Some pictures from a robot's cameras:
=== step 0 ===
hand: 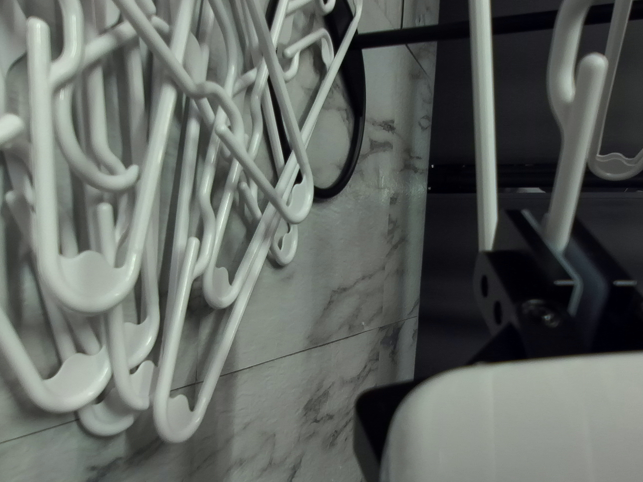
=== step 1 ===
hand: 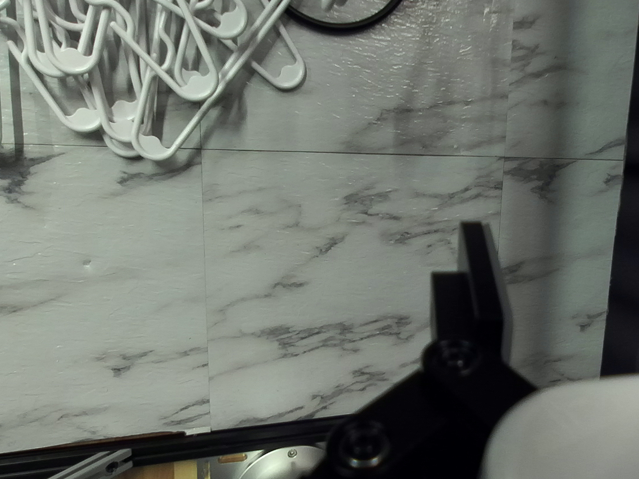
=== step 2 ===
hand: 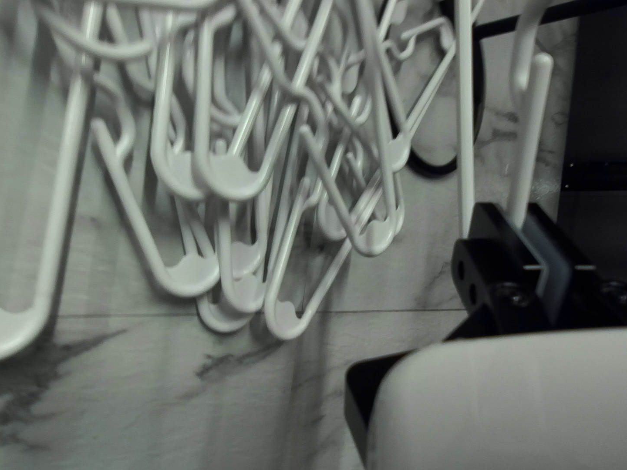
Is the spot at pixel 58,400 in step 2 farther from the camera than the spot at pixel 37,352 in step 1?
Nope
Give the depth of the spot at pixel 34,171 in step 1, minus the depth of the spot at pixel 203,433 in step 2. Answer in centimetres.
30.2 centimeters
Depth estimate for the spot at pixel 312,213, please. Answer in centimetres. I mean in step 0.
Approximately 38.2 centimeters
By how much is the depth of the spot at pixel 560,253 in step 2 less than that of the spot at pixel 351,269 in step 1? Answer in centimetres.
49.3 centimeters
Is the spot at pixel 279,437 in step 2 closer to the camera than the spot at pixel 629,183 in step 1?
Yep
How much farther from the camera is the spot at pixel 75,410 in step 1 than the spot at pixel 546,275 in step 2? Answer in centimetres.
46.8 centimeters
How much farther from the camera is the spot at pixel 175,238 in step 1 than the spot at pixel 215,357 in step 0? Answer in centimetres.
31.0 centimeters
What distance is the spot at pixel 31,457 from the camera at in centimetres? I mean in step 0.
Approximately 17.8 centimeters
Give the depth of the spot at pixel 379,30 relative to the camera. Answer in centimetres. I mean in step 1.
Approximately 57.5 centimeters
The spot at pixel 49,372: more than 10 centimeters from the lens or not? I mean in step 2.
Yep
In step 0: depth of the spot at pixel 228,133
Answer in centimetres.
Approximately 23.2 centimeters
